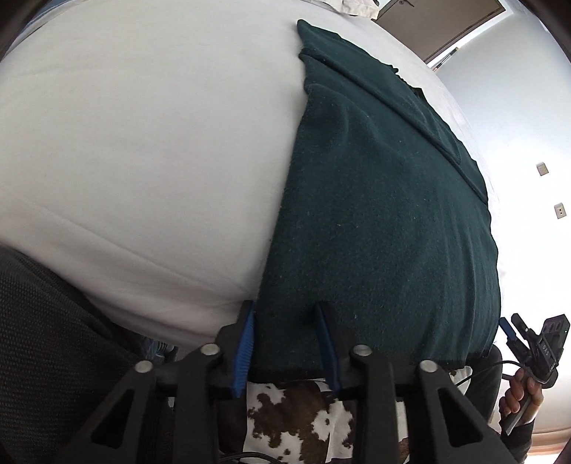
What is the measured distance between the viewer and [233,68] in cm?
15.6

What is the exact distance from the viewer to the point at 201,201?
10.9cm

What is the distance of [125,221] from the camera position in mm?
88

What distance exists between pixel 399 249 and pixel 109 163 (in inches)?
7.83

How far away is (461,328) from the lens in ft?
0.564

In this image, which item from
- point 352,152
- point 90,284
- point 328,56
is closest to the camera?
point 90,284

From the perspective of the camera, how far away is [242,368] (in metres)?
0.074

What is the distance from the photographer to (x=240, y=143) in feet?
0.431

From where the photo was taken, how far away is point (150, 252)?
91 mm

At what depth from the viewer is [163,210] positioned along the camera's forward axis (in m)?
0.099

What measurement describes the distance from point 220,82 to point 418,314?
23.7 cm

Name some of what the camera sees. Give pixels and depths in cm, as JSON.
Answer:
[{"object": "white bed", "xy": [136, 140], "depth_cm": 10.2}, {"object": "dark green knitted garment", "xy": [377, 195], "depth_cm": 16.4}]

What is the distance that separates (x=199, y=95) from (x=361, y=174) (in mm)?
133

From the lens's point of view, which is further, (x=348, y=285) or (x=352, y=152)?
(x=352, y=152)

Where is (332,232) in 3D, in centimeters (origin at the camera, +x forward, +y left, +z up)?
(13.6, -2.8, 0.0)

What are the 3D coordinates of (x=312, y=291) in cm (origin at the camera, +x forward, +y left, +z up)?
(11.9, -1.4, -3.2)

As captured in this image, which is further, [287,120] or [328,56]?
[328,56]

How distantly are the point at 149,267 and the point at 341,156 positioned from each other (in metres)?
0.144
